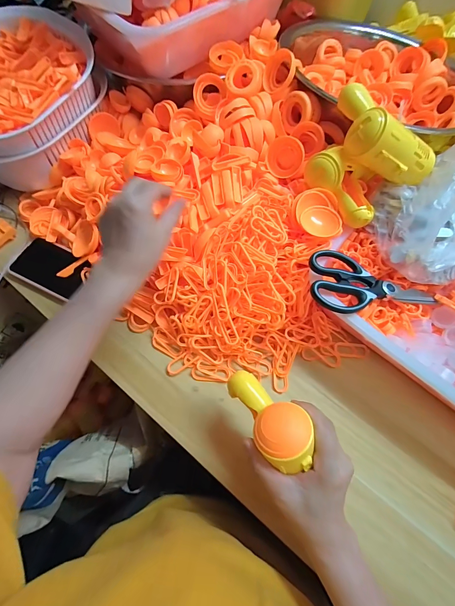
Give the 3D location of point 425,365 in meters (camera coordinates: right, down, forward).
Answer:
(0.240, 0.076, 0.349)

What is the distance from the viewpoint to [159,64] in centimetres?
48.6

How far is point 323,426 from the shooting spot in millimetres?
276

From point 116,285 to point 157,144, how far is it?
0.949 ft

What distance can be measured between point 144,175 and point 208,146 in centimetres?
11.0

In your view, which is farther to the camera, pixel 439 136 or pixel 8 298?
pixel 8 298

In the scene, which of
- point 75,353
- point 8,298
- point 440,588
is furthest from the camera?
point 8,298

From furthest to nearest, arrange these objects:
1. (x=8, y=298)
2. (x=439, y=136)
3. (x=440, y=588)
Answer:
1. (x=8, y=298)
2. (x=439, y=136)
3. (x=440, y=588)

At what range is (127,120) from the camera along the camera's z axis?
54.5 cm

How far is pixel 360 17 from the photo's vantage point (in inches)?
27.31

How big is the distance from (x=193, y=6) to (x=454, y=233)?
0.521 m

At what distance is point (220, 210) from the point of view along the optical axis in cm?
42.3

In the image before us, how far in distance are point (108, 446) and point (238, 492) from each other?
234 millimetres

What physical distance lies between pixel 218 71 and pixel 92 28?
282mm

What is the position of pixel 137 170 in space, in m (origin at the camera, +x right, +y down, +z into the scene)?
(-0.139, -0.205, 0.446)

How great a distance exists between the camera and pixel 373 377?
0.422 metres

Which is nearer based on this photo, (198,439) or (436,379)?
(436,379)

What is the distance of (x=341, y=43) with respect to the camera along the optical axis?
592 millimetres

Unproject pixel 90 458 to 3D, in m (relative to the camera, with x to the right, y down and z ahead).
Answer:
(-0.206, 0.234, 0.433)

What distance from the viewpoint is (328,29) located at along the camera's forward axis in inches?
20.80

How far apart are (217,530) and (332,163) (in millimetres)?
464

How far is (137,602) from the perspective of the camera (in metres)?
0.187

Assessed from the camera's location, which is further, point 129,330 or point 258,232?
point 129,330
